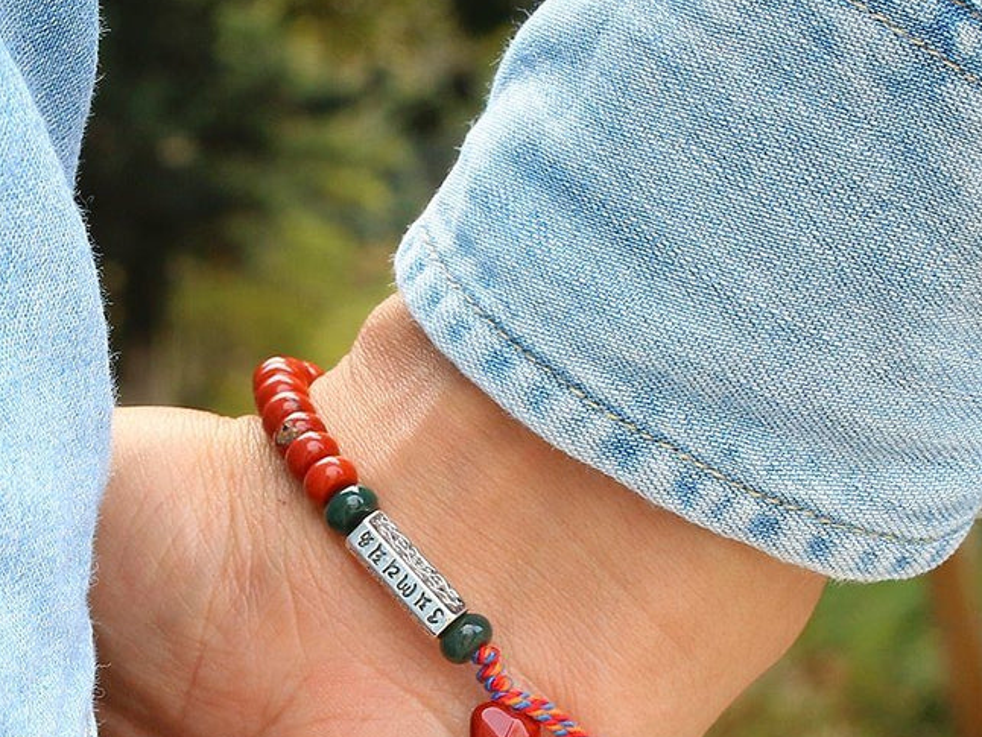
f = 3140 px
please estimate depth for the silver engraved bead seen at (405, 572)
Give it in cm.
43.4 cm
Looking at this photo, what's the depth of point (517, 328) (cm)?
41.0 cm
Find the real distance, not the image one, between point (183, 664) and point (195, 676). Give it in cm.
0.3 cm
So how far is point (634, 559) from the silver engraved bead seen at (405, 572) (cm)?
3.2 cm
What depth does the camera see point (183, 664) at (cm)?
45.1 cm
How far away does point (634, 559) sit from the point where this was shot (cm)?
42.2 cm
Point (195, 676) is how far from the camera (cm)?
45.0 cm
